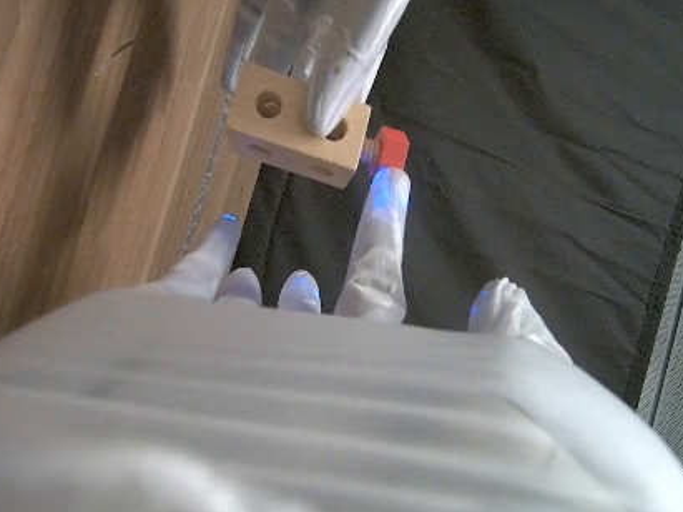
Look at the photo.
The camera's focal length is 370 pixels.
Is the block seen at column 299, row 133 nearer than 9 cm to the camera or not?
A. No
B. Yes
A.
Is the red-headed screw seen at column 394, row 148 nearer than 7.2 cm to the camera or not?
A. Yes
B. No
B.
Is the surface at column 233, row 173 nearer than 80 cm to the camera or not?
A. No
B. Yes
B.
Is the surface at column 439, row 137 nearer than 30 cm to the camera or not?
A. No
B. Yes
A.
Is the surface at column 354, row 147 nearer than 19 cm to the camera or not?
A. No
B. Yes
B.
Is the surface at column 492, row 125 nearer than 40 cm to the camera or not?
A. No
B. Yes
A.
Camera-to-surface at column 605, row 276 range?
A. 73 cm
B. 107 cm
A.
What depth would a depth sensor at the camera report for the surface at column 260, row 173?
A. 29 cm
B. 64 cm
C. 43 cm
B.
